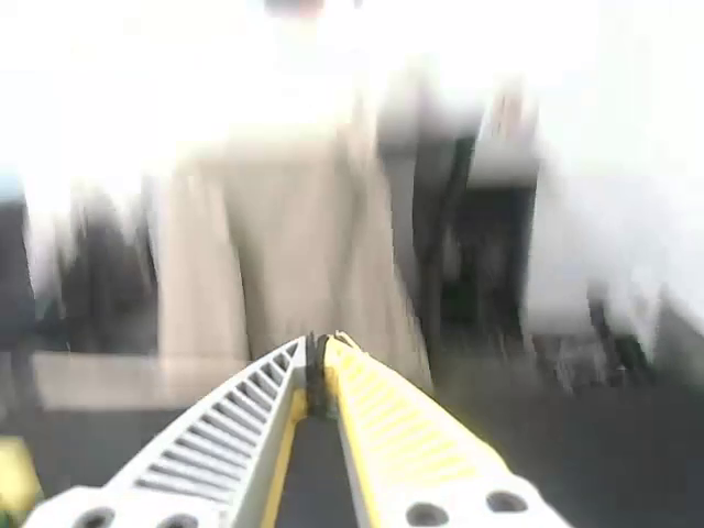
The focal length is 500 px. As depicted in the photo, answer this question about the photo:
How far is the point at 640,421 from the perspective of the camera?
0.485 meters

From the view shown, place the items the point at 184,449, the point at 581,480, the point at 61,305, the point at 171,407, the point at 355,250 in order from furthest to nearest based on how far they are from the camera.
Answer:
1. the point at 61,305
2. the point at 355,250
3. the point at 171,407
4. the point at 581,480
5. the point at 184,449

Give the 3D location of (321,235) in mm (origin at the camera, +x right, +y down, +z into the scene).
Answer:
(-27, -32, 738)

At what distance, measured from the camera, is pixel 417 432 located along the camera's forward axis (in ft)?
0.300

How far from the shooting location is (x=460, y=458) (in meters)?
0.083

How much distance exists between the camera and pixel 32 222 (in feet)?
3.481

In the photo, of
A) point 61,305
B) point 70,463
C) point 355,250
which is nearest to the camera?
point 70,463

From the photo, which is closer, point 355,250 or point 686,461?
point 686,461

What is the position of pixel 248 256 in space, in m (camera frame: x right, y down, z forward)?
(-0.133, -0.001, 0.725)

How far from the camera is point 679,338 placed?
879 millimetres

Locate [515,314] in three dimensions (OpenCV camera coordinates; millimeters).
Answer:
(440, 141, 1258)

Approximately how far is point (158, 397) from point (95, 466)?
0.340 feet

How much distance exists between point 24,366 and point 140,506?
3.187 feet

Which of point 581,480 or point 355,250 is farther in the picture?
point 355,250

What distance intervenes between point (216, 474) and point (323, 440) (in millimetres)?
433

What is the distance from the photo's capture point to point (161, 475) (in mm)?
81

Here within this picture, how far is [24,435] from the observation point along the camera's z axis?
52.3 cm

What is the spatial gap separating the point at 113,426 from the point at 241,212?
31.6cm

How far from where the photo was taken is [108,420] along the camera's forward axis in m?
0.535

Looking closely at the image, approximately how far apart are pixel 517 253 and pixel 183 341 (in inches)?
33.27

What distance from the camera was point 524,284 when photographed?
1229mm

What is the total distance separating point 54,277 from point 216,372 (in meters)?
0.623

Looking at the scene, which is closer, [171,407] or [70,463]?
[70,463]
